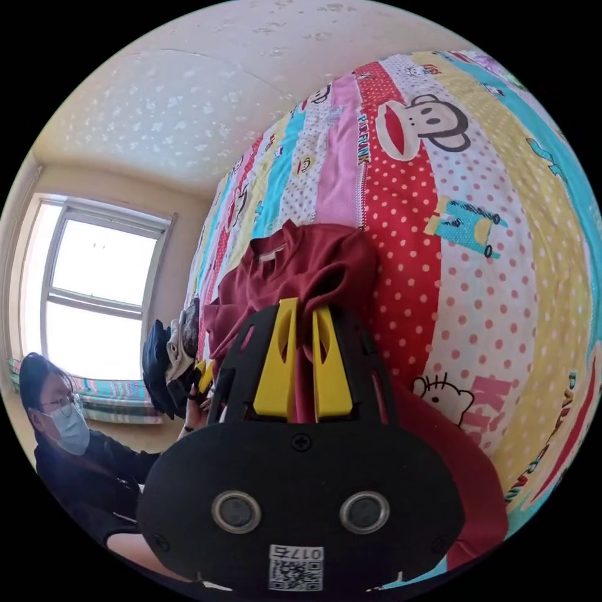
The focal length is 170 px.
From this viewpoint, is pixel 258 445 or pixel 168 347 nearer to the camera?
pixel 258 445

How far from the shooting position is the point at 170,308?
1340 millimetres

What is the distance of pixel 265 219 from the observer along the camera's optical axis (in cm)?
40.8

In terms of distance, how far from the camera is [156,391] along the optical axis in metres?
0.641

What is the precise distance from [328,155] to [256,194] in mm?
288

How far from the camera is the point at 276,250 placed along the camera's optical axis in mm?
340

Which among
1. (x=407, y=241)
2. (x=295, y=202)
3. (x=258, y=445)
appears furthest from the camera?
(x=295, y=202)

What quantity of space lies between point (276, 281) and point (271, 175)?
380 millimetres

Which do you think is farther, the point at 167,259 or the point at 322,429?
the point at 167,259

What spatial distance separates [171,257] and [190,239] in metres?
0.244

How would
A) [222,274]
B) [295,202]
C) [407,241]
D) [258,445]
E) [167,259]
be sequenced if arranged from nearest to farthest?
[258,445] → [407,241] → [295,202] → [222,274] → [167,259]

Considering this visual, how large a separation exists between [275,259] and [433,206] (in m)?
0.263

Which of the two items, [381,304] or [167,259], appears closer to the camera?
[381,304]

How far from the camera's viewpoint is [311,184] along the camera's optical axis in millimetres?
311

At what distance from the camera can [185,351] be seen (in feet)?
2.228

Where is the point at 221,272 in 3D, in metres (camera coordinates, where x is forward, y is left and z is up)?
(0.580, 0.290, 0.123)

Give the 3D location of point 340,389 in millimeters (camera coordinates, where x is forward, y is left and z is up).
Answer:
(66, -16, -34)

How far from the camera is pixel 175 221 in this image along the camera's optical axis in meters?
1.254

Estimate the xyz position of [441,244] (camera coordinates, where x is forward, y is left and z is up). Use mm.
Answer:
(136, -141, 63)

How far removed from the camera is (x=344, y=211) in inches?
9.49

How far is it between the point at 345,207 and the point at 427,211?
127 mm

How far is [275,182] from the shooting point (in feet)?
1.356

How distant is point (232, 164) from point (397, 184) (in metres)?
1.269
